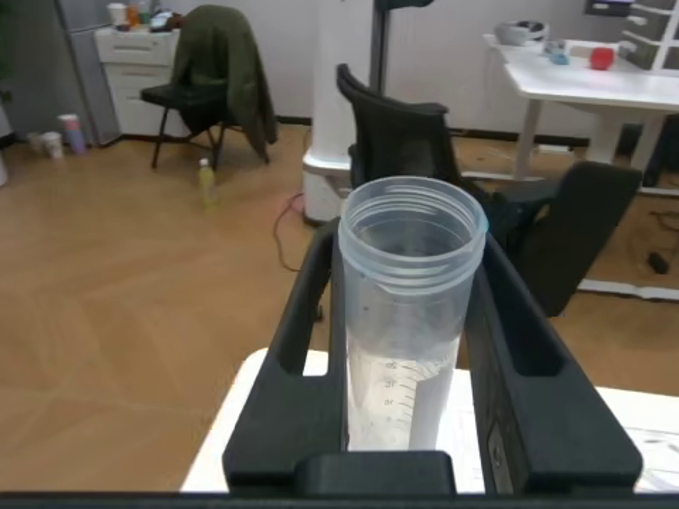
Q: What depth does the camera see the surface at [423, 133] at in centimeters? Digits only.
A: 80
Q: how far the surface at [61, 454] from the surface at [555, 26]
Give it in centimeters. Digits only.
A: 299
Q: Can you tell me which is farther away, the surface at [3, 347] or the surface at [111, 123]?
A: surface at [111, 123]
